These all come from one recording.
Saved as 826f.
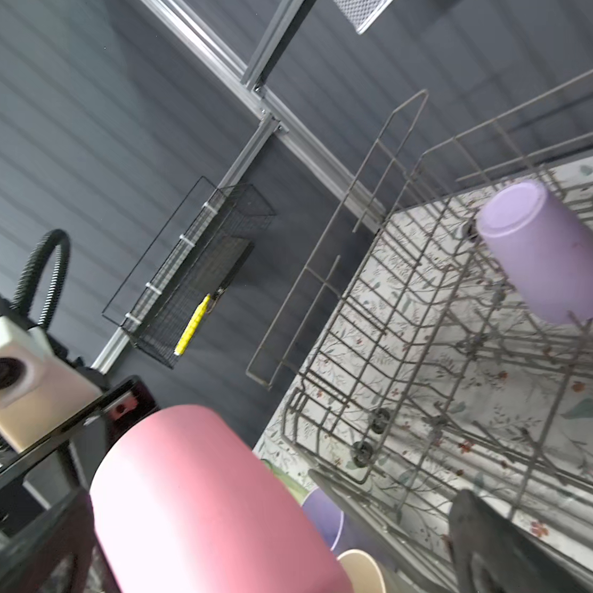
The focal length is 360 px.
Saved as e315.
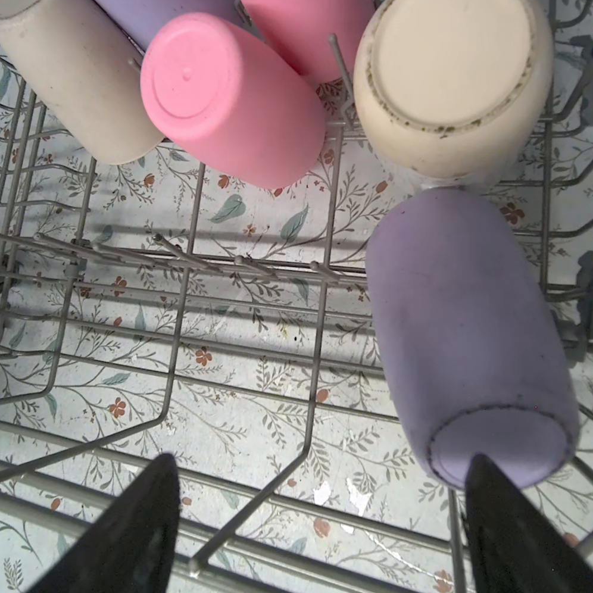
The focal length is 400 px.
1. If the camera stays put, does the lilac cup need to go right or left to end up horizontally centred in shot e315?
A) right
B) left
B) left
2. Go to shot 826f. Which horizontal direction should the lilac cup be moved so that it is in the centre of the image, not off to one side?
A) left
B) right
A) left
